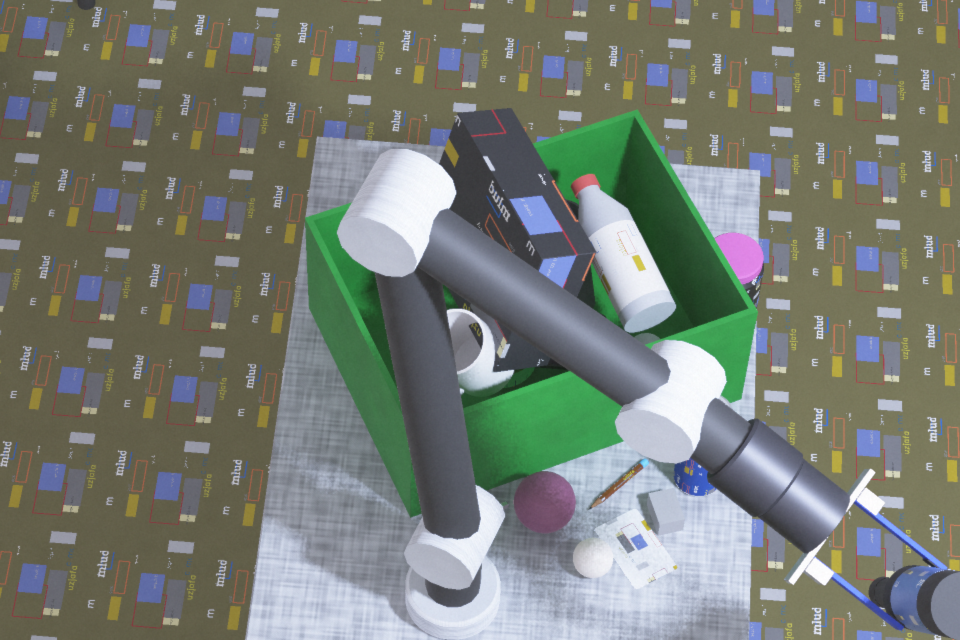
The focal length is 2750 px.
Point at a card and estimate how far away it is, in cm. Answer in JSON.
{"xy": [636, 549], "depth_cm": 294.8}
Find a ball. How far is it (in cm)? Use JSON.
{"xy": [544, 502], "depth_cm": 290.7}
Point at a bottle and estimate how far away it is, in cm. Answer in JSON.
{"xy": [622, 258], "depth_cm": 295.1}
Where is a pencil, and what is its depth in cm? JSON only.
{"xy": [620, 482], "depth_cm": 298.7}
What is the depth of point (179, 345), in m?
3.937
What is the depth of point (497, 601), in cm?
287.5
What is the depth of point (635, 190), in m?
3.153
